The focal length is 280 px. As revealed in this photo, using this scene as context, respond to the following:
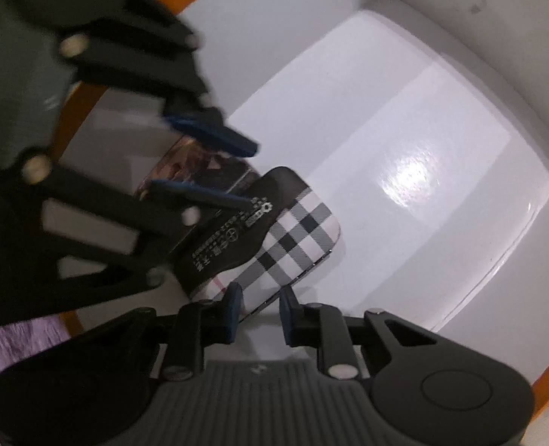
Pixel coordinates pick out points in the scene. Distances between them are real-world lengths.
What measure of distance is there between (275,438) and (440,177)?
0.18m

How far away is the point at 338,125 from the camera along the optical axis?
0.18 m

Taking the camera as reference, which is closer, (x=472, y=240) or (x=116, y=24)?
(x=116, y=24)

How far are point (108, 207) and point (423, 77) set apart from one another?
0.21 meters

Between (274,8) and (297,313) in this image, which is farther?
(274,8)

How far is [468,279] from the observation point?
14.8 centimetres

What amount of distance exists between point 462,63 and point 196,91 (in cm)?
19.8

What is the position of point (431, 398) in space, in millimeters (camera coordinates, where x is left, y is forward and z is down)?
(-33, 43, 35)

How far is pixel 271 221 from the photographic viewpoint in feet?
0.48

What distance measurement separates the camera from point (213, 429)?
0.122ft

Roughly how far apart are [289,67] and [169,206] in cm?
15.7

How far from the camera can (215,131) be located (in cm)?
10.6

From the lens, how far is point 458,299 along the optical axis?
148 mm

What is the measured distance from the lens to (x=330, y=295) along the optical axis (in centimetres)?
17.5

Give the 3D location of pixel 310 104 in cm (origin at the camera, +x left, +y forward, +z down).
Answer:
(-2.6, 18.7, -8.4)

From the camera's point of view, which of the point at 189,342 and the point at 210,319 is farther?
the point at 210,319

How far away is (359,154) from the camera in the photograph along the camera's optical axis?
17.6 centimetres

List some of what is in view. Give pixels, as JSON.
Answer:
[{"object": "plaid phone case", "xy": [296, 234]}, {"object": "black tag", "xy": [228, 234]}]
